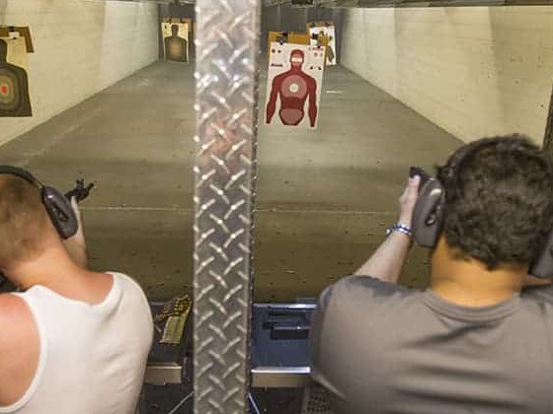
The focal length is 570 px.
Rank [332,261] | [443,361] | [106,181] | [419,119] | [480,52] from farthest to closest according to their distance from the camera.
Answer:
[419,119]
[480,52]
[106,181]
[332,261]
[443,361]

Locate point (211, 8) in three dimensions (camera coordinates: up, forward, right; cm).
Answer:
(33, 92, -11)

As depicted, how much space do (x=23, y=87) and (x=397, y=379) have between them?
3.15m

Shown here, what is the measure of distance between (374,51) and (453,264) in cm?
1255

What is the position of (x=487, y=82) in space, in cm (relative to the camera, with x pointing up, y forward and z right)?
(159, 725, 267)

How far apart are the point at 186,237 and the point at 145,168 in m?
1.79

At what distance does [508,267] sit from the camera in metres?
1.01

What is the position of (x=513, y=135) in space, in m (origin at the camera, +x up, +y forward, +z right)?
(0.14, 1.10, 0.45)

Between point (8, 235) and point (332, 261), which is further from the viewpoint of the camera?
point (332, 261)

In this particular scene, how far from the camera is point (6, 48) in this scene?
315cm

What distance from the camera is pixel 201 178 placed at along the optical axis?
99 cm

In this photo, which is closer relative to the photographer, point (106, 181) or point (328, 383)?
point (328, 383)

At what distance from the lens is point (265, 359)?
1.58 meters

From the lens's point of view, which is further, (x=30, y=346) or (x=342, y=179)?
(x=342, y=179)

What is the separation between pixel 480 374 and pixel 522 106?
603 cm

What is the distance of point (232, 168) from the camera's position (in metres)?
0.99

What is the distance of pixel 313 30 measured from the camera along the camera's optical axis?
4.93 m

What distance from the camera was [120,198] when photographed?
16.7 ft

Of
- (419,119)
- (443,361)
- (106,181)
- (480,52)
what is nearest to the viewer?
(443,361)

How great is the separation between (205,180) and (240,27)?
0.27 m

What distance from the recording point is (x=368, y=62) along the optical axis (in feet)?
44.3

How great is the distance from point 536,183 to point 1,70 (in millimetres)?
3732

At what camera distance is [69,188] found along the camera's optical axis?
5.14 metres
